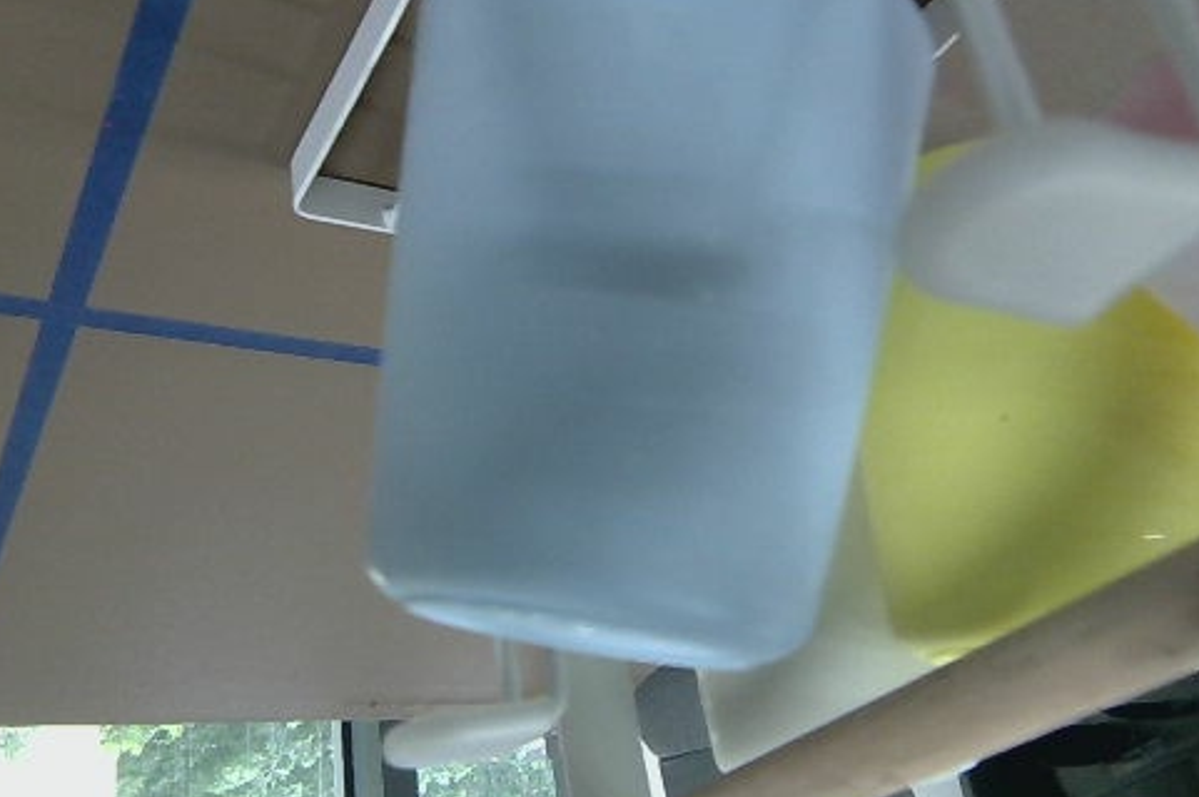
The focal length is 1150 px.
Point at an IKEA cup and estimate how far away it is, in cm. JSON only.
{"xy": [669, 88], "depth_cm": 12.9}
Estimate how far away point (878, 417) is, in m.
0.205
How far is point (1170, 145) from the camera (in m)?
0.085
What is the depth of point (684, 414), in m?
0.126
